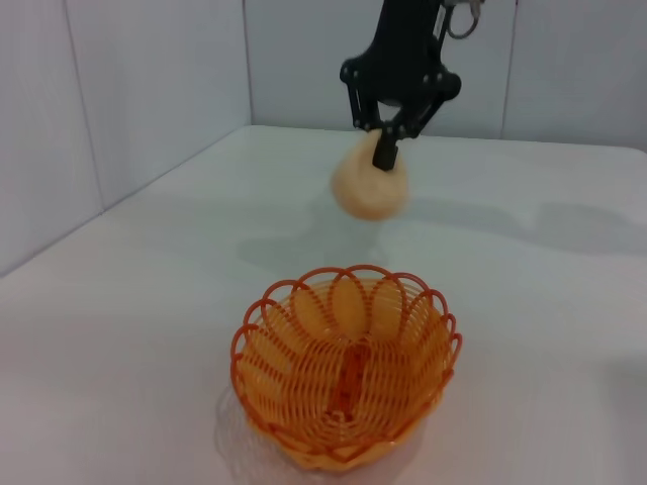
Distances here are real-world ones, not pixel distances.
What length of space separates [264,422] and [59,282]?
294 millimetres

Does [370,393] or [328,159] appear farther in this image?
[328,159]

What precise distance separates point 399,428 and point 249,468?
86mm

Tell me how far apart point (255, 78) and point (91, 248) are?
45.7cm

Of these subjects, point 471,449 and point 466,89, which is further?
point 466,89

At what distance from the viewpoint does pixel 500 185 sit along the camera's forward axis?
2.397 feet

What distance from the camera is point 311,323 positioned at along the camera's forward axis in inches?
16.46

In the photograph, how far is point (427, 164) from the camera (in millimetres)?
804

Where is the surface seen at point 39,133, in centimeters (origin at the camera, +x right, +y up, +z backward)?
(-24.8, 10.0, -55.7)

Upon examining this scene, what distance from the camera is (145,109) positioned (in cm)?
70.4

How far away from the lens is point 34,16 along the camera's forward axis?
21.02 inches

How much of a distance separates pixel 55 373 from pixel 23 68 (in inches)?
10.75

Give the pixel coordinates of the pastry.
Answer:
(370, 189)

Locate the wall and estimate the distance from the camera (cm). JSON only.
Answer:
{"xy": [151, 91], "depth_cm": 71.0}

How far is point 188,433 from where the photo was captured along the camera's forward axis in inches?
14.36

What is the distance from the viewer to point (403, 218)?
0.64 metres

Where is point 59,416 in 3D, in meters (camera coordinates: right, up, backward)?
(-0.157, -0.105, -0.379)

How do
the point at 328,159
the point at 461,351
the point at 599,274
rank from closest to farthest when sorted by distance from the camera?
the point at 461,351 → the point at 599,274 → the point at 328,159

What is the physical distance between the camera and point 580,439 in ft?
1.17
